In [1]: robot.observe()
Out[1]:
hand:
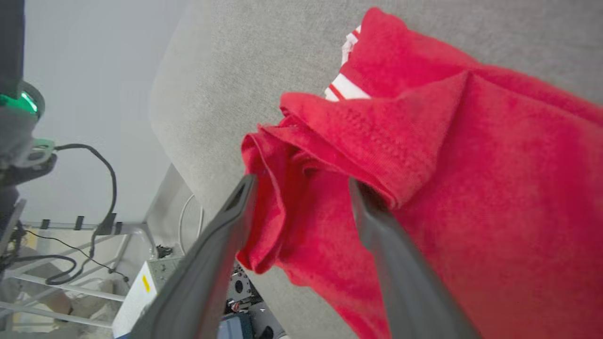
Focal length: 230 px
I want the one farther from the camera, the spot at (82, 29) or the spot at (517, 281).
the spot at (82, 29)
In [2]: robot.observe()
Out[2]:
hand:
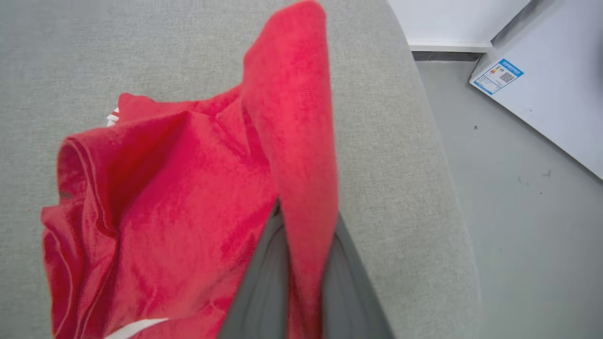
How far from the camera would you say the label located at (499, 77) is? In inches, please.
26.6 inches
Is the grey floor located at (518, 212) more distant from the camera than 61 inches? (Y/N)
N
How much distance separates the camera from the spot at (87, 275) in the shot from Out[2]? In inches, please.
5.8 inches
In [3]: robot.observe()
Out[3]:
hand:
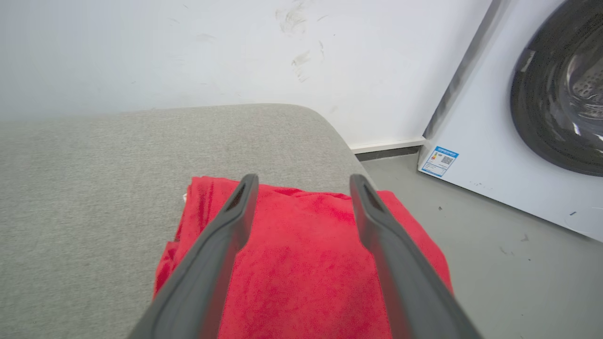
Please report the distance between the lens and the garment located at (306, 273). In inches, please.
6.1 inches
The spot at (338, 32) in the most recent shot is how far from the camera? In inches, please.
20.9 inches
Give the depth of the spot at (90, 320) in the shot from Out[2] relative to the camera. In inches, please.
5.4 inches
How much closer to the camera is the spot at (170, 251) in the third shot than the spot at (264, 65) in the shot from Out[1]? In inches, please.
3.0 inches
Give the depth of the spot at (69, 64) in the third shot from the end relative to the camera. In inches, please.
22.4 inches
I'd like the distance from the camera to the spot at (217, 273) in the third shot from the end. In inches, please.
2.6 inches
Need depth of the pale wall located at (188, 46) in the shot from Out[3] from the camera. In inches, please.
18.3 inches
